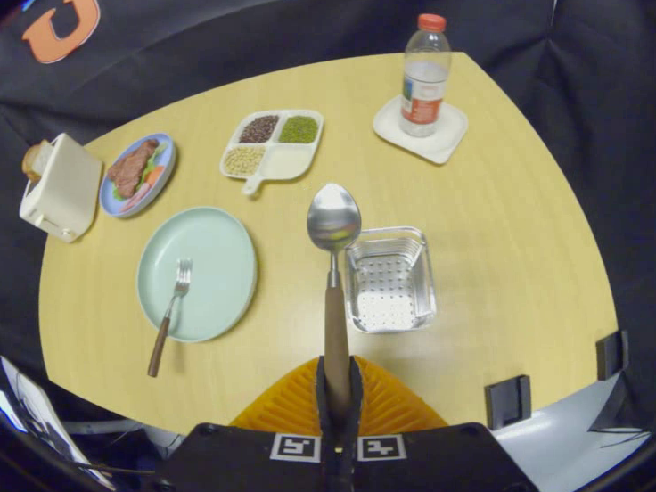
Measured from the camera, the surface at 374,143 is four hundred seventeen millimetres away.
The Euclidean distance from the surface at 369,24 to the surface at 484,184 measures five hundred ninety-eight millimetres.
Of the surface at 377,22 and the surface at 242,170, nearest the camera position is the surface at 242,170.
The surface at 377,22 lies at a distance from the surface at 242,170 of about five hundred ninety-four millimetres.
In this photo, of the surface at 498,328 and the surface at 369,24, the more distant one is the surface at 369,24.
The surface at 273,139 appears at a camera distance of four hundred thirty-five millimetres.
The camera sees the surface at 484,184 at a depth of three hundred fifty-five millimetres.
